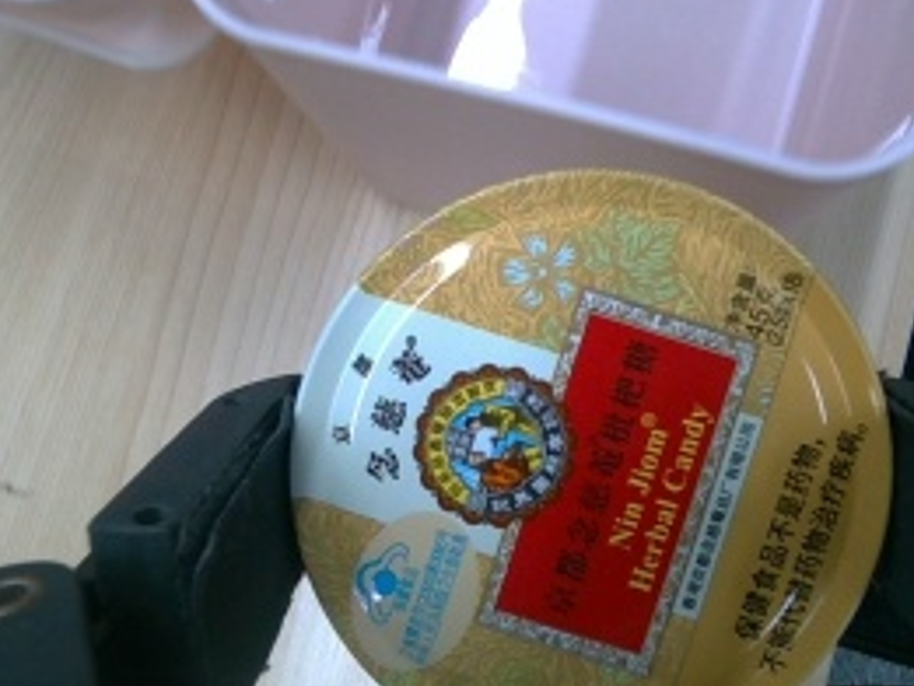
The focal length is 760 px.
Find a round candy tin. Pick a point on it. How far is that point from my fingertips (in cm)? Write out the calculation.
Where the fingertips would meet: pixel (562, 428), depth ≈ 11.4 cm
Round candy tin: pixel (593, 449), depth ≈ 8.3 cm
Forward = object depth − fingertip depth = 8.3 − 11.4 = -3.1 cm
Right of the fingertips ≈ 0.1 cm
Down from the fingertips ≈ 0.0 cm
Total distance = √(forward² + right² + down²) = √((-3.1)² + 0.1² + 0.0²) = 3.1 cm
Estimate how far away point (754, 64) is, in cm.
27.3
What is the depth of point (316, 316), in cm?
27.6
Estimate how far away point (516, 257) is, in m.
0.08
